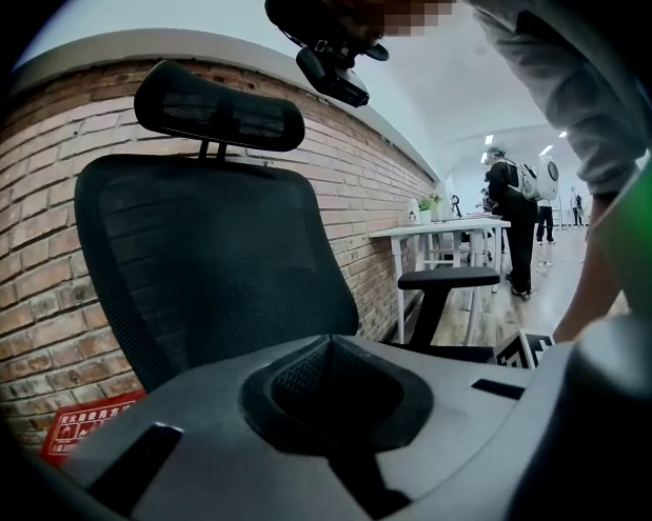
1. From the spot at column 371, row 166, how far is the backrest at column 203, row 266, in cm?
Approximately 105.4 cm
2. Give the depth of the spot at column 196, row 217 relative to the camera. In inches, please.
Approximately 9.7 in
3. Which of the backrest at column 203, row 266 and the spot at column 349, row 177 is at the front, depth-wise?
The backrest at column 203, row 266
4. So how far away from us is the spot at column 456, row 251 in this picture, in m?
Approximately 0.624 m
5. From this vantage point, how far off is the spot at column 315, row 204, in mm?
Approximately 470 mm
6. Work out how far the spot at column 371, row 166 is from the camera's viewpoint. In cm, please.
Approximately 92.2 cm
